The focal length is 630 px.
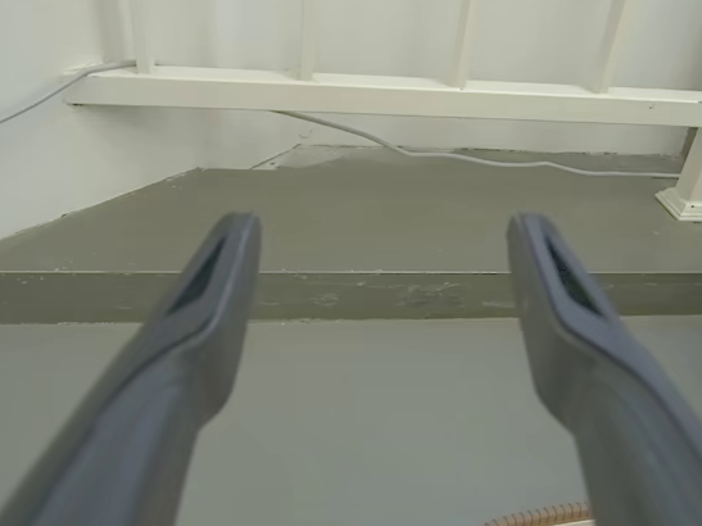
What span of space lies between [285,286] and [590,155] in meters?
0.587

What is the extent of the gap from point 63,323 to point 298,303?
0.273 metres

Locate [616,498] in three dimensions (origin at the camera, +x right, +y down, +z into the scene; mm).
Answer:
(30, 27, 73)

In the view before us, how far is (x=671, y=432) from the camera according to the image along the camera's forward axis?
71 mm

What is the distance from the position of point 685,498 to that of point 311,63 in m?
0.708

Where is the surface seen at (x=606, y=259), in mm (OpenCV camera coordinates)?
(324, -5, 795)

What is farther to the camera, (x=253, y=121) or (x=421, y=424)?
(x=253, y=121)

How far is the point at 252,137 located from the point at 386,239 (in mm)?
299

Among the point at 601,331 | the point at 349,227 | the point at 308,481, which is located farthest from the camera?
the point at 349,227

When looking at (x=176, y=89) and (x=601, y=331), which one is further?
(x=176, y=89)

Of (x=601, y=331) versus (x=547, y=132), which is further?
(x=547, y=132)

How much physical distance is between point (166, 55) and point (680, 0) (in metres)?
0.803

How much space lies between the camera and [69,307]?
2.390ft

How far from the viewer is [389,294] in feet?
2.499

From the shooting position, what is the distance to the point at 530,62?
39.28 inches

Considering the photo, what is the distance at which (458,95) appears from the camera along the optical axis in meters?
0.747

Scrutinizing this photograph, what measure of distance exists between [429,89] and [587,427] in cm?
70.3

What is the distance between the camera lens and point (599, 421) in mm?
78

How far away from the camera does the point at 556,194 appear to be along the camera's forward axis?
3.015ft

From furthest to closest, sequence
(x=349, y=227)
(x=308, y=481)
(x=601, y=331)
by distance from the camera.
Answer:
(x=349, y=227), (x=308, y=481), (x=601, y=331)

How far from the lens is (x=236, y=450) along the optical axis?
62.8 cm

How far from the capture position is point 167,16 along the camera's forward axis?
29.20 inches

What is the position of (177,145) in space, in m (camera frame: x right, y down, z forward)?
(-0.242, -0.164, 0.864)
